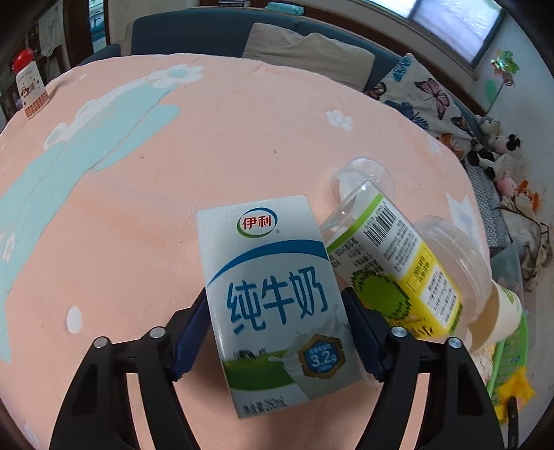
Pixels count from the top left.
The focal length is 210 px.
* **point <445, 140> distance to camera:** 0.697 m.
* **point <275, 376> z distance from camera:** 0.076 m.
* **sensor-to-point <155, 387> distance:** 0.046 m.
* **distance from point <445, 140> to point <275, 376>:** 1.138 m.
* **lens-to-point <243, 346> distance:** 0.081 m.
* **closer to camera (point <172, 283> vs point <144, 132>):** Point <172, 283>.
